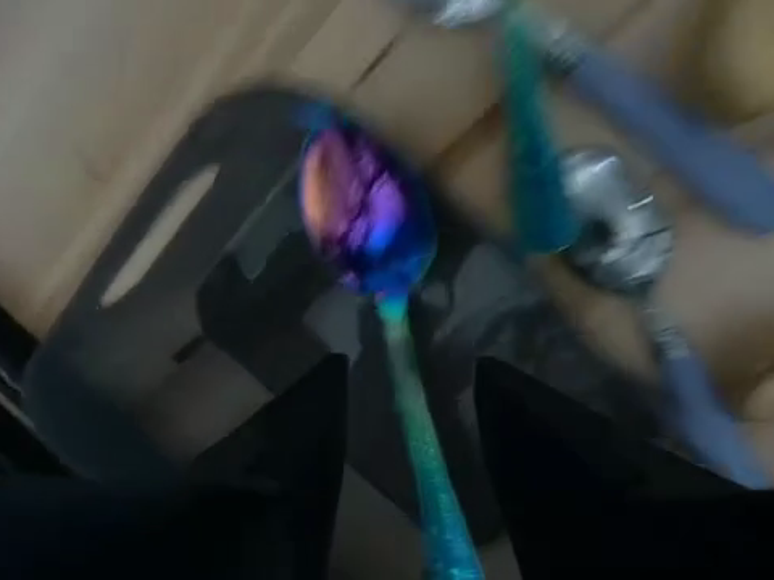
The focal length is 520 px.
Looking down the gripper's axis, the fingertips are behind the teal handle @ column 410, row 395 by 2.4 inches.
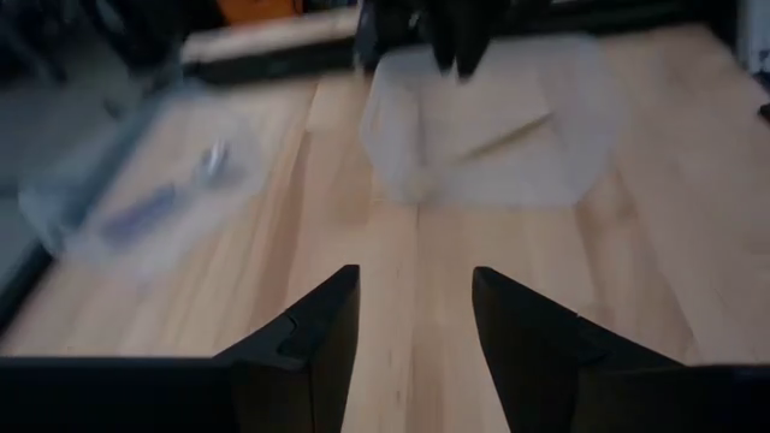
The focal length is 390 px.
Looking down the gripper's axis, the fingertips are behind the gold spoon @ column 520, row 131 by 12.0 inches.
